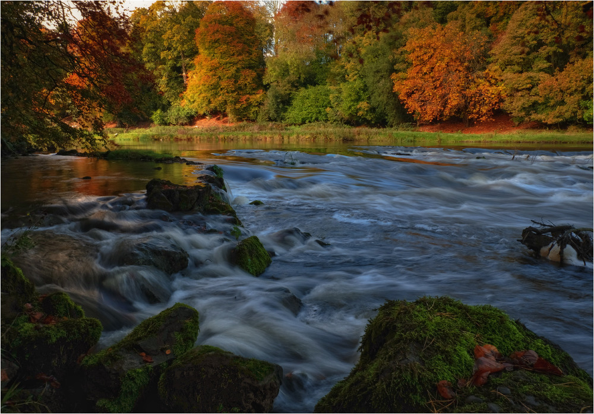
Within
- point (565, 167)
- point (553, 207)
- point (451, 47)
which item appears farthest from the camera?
point (451, 47)

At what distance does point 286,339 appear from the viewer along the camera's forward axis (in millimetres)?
3920

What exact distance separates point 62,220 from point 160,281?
298 cm

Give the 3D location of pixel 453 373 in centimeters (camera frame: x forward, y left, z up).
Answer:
(206, -77, -82)

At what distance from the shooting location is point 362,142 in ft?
99.0

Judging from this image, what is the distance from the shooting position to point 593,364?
3426 millimetres

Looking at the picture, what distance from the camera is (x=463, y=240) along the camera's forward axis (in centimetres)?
723

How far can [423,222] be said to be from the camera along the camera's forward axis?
8.49 meters

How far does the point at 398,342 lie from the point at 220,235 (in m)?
4.84

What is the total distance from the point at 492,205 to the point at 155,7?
38540 millimetres

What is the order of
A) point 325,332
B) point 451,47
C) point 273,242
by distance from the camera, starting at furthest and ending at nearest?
1. point 451,47
2. point 273,242
3. point 325,332

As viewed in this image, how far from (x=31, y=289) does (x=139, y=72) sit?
744 centimetres

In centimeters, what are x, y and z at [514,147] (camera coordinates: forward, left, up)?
(2433, -1257, 342)

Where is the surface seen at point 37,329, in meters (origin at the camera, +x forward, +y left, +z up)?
(2.75, 1.70, -0.80)

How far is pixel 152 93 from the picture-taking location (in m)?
11.6

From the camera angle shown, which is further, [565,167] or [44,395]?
[565,167]

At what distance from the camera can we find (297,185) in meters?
12.6

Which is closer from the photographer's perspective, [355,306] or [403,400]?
[403,400]

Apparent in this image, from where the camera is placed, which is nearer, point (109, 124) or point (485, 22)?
point (485, 22)

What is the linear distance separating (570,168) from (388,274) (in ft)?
46.3

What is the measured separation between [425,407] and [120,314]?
3163mm

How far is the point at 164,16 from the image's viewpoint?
44.3 meters

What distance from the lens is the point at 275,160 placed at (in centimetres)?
1855
